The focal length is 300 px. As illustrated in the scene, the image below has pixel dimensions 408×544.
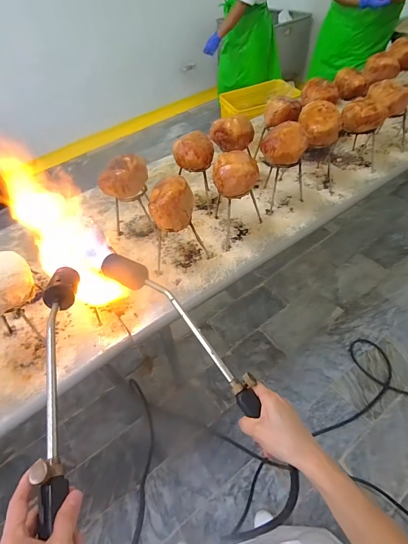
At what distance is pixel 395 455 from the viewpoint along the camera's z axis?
1.15 meters

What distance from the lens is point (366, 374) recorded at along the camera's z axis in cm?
136.2

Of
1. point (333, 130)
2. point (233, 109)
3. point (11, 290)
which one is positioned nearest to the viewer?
point (11, 290)

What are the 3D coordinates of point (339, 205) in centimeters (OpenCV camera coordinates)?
(45.7, -22.3, 100.4)

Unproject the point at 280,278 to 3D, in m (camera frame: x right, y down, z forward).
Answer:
(0.431, 0.034, 1.682)

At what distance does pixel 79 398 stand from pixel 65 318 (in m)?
0.90

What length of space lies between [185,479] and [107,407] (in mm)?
447

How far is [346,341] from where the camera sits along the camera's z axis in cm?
147.6

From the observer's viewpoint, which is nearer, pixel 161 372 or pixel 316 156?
pixel 316 156

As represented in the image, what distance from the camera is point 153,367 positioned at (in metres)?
1.51

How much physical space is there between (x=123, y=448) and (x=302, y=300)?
1137mm

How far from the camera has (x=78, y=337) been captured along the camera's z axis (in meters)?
0.75

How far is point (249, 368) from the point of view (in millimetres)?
1359

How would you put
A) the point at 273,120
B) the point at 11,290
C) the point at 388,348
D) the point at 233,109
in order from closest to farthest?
the point at 11,290
the point at 273,120
the point at 388,348
the point at 233,109

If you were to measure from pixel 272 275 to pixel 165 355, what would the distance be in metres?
0.73

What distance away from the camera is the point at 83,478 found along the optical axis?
1204mm

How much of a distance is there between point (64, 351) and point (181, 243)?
43.2 centimetres

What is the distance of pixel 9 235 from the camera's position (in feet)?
3.60

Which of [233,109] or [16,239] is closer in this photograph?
[16,239]

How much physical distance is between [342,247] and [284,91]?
1.30m

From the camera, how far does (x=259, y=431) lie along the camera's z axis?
37.8 centimetres

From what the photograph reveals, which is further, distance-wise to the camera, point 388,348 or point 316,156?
point 388,348

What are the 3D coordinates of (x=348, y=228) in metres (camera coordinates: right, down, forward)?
(0.933, -0.280, 1.917)
